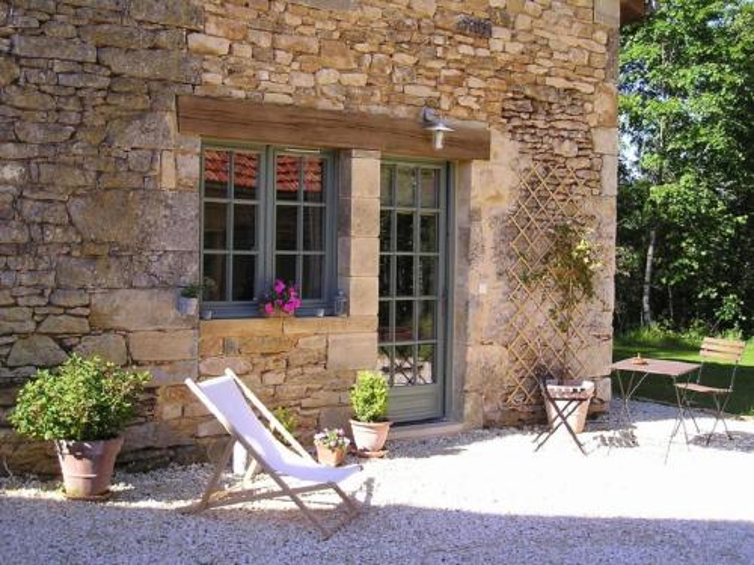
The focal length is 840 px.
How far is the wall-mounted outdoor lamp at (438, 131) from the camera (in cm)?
652.7
